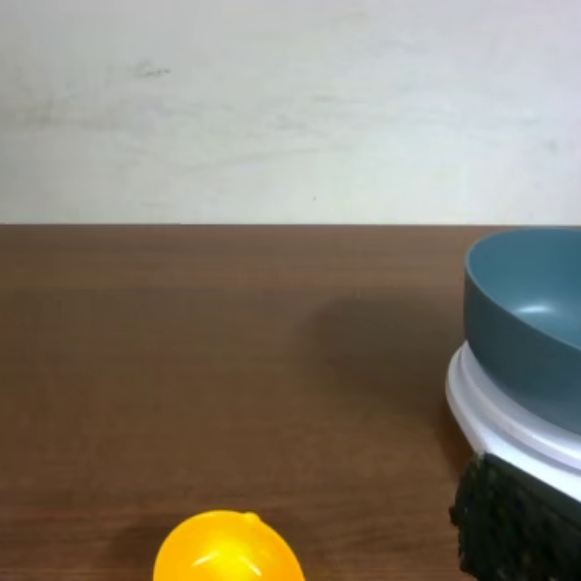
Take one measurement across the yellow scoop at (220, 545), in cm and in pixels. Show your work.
Real size: about 5.7 cm
Endpoints: (162, 545), (288, 545)
Size in pixels = 288 - 162 = 126 px
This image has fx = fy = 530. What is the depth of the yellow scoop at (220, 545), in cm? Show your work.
Distance = focal length * real size / size in pixels = 530 * 5.7 / 126 = 24.0 cm
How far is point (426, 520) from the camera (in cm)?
28.1
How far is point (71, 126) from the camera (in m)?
0.567
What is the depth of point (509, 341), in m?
0.276
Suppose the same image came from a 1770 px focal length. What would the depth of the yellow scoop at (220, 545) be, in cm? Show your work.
Distance = focal length * real size / size in pixels = 1770 * 5.7 / 126 = 80.1 cm
